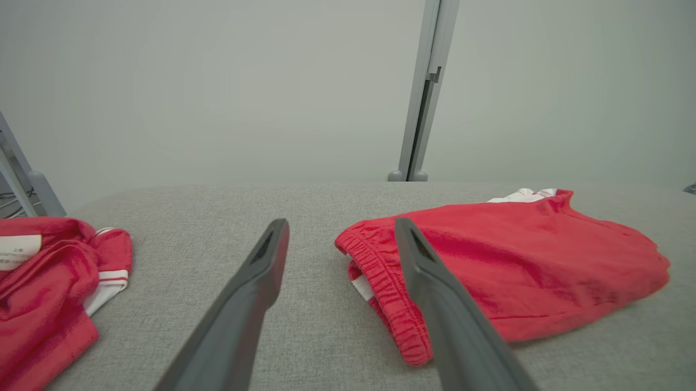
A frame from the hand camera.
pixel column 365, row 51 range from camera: 590 mm
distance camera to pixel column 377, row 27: 567 mm
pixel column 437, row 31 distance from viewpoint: 582 mm
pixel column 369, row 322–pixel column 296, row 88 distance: 572 mm
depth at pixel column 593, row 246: 256 mm
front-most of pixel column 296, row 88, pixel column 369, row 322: pixel column 369, row 322
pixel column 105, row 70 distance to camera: 556 mm
